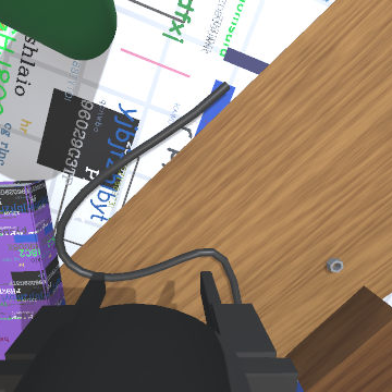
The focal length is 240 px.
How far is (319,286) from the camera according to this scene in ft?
0.693

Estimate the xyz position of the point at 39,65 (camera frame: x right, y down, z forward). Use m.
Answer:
(-0.103, -0.085, 0.147)

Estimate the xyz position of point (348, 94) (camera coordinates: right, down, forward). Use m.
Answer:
(0.100, -0.068, 0.176)

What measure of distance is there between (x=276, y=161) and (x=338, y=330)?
0.144 m

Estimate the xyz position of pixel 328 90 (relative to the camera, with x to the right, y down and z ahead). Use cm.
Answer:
(8.6, -7.0, 17.4)

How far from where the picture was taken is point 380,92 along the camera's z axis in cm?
17.8

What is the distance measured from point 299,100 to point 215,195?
85 mm

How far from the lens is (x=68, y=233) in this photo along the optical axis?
0.577 feet

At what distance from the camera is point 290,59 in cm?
16.6

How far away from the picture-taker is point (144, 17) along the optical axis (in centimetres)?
14.9

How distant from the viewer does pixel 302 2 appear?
0.525 feet

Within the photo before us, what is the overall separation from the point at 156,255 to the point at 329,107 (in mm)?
162

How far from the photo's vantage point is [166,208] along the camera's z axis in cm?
17.9

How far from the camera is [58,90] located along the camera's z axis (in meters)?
0.152

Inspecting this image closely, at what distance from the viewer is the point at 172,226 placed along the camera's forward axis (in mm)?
183
